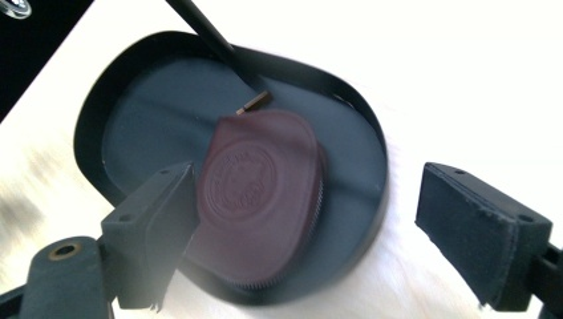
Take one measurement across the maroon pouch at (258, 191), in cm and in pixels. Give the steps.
True size ≈ 10.6 cm
Opposite edges: (244, 284), (272, 110)
Size in pixels = √((272 − 244)² + (284 − 110)²) = 176 px
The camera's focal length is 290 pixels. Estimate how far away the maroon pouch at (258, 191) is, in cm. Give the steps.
Depth = focal length × true size / size in pixels = 290 × 10.6 / 176 = 17.5 cm
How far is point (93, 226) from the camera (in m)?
0.254
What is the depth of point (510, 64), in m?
0.170
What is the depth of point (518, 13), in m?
0.179
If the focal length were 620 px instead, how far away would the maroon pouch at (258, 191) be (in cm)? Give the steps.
Depth = focal length × true size / size in pixels = 620 × 10.6 / 176 = 37.3 cm
